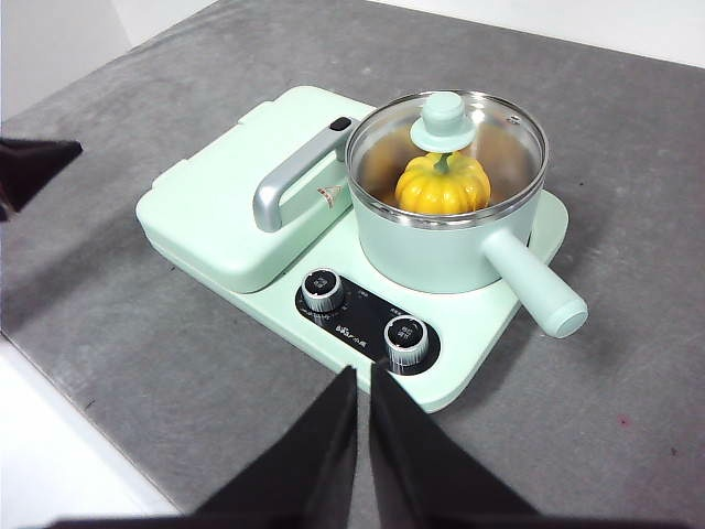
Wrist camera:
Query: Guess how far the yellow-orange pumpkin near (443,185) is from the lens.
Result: Approximately 422 mm.
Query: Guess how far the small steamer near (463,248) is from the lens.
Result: Approximately 368 mm.
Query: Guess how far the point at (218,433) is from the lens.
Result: Approximately 415 mm.
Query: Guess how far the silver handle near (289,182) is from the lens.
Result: Approximately 424 mm.
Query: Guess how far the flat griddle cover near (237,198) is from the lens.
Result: Approximately 465 mm.
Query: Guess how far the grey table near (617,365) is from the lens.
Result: Approximately 415 mm.
